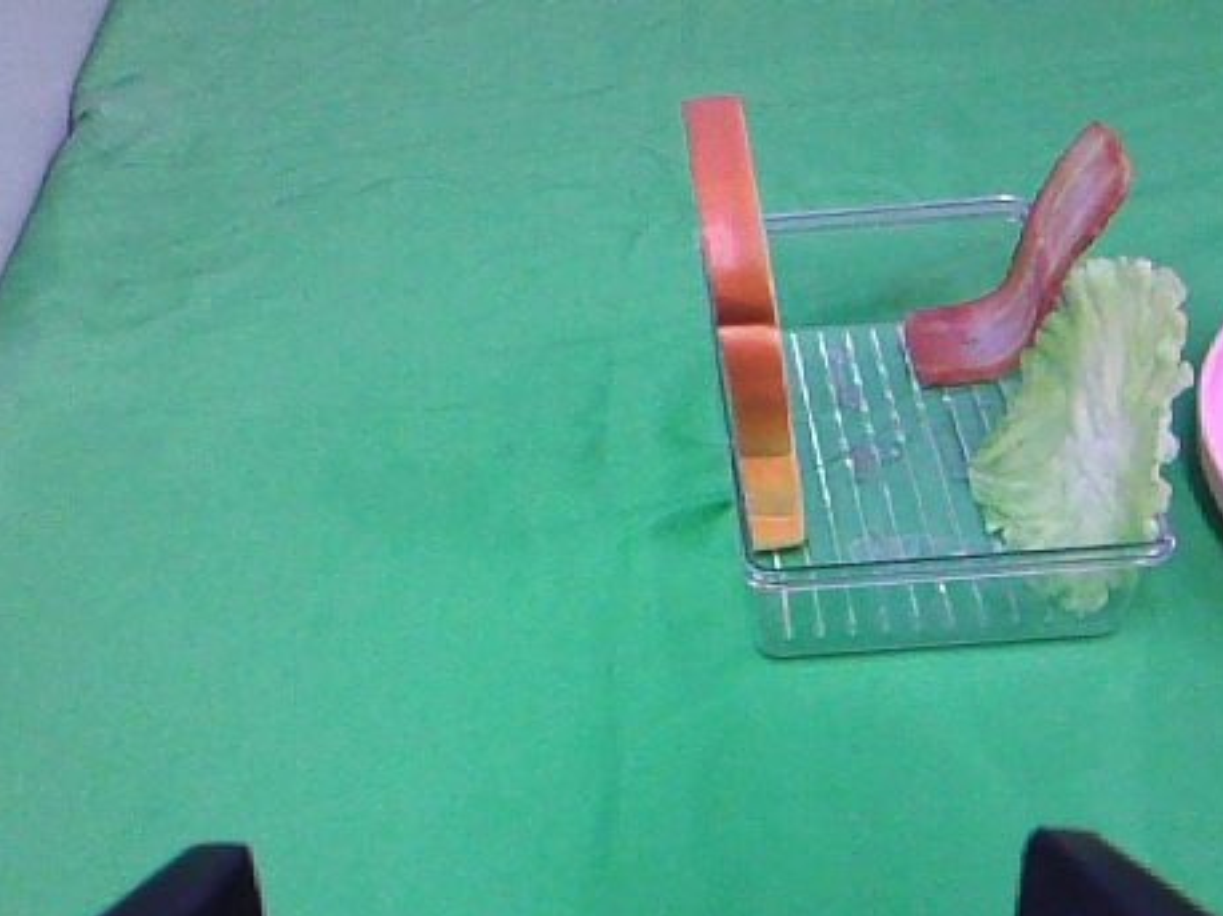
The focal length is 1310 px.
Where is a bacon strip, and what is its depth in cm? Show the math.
Position in the image: (1026, 255)
Endpoints: (926, 380), (1129, 161)
Span in the image = √((1129 - 926)² + (380 - 161)²) = 299 px
True span ≈ 10.9 cm
Distance from the camera = focal length × true span / span in the image = 1310 × 10.9 / 299 = 47.8 cm
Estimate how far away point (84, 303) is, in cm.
59.0
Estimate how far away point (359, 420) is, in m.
0.532
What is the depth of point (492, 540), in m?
0.486
